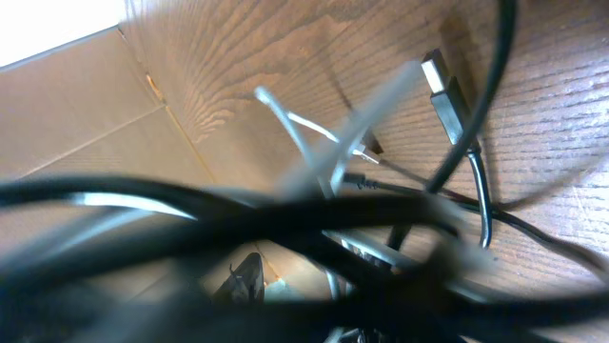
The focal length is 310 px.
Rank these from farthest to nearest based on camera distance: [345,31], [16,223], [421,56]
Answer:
[16,223]
[345,31]
[421,56]

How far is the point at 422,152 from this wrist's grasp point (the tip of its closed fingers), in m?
0.095

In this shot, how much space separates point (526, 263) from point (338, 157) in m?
0.125

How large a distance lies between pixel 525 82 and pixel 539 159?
29mm

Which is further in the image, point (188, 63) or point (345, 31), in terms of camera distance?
point (188, 63)

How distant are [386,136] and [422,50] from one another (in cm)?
5.5

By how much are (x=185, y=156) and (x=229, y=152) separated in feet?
1.274

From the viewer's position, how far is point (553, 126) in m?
0.100

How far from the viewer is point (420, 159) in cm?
15.8

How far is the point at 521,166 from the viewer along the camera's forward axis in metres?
0.116

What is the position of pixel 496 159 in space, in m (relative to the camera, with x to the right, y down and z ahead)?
(0.078, -0.004, 0.123)

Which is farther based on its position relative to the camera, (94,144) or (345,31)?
(94,144)

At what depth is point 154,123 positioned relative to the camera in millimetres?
807

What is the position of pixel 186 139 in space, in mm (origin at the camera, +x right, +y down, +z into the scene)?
(-315, -83, 842)

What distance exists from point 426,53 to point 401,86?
0.022m

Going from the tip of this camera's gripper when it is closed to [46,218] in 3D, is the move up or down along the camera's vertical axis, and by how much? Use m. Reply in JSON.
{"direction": "down", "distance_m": 0.075}

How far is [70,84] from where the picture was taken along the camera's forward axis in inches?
28.60

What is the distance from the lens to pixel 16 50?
671 mm

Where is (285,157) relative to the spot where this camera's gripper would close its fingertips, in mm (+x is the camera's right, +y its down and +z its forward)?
(-16, -47, 219)

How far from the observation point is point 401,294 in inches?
2.60

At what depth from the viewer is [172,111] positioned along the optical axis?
80.5cm

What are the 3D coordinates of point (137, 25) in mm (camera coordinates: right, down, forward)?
(-295, -260, 551)

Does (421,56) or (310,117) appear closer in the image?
(421,56)

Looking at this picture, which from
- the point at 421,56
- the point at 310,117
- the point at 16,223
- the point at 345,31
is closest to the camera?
the point at 421,56

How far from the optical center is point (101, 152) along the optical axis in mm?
754

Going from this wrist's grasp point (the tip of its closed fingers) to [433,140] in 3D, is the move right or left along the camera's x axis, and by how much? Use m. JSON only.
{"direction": "right", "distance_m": 0.062}

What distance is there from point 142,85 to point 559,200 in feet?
2.889
